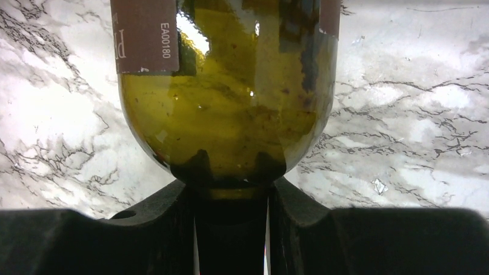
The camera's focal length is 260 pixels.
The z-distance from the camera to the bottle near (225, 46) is 7.6 centimeters.
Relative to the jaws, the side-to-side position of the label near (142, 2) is 2.6 centimeters to the left.
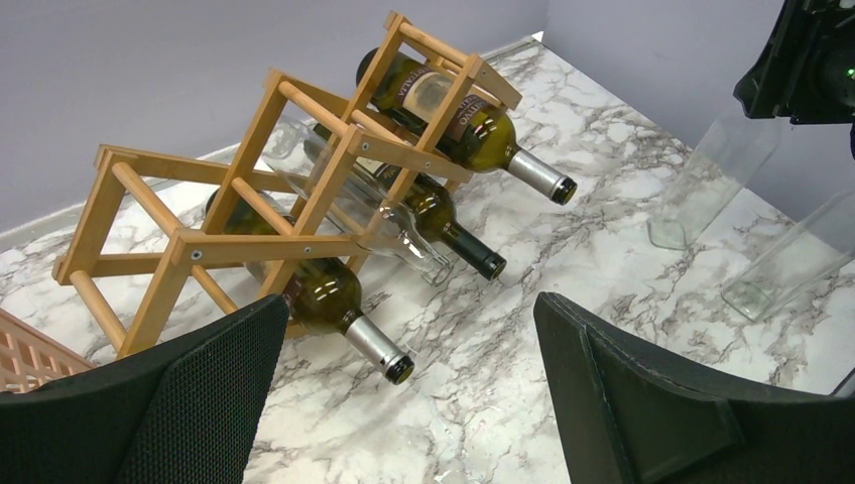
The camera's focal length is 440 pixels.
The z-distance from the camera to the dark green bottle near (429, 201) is 48.7 centimeters.
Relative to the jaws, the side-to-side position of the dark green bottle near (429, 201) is 0.6 centimeters to the right.
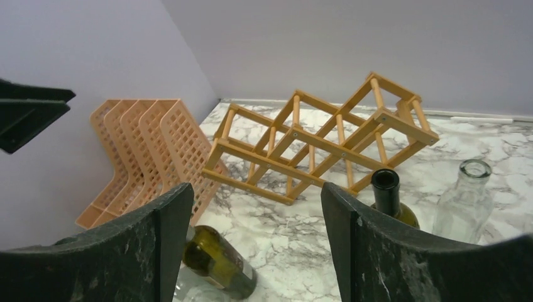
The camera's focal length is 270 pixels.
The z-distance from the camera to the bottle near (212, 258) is 43.7 centimeters.
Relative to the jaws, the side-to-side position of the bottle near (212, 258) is 8.4 centimeters to the left.
